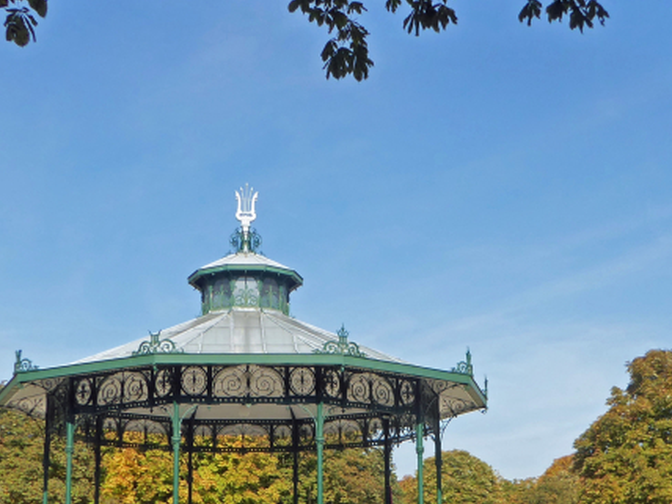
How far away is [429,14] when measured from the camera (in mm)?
10163

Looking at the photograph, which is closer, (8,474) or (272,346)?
(272,346)

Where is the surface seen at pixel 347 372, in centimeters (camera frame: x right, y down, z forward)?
(26, 259, 2273)

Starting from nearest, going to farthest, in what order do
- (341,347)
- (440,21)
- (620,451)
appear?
1. (440,21)
2. (341,347)
3. (620,451)

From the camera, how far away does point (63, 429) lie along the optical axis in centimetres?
2545

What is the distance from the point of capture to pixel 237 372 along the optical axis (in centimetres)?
2421

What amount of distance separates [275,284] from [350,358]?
227 inches

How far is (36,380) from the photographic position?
23.1 meters

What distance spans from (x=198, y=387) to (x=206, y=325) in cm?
145

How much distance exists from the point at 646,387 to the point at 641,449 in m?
2.85

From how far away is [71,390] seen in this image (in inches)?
926

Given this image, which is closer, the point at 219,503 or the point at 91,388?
the point at 91,388

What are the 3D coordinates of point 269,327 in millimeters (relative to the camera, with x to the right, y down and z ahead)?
(-1515, 1718, 24275)

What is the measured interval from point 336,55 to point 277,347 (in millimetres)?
13150

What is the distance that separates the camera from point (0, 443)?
45.6 meters

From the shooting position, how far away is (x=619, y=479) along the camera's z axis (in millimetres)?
41714

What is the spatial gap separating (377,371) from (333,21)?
1259 cm

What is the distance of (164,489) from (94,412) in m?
20.5

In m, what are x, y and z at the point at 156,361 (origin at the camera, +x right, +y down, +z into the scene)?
(-3.57, 2.18, 21.25)

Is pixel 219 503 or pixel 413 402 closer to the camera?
pixel 413 402

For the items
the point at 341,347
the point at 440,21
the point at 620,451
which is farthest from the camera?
the point at 620,451

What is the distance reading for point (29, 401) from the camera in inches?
1047

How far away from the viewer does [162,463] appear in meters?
43.1
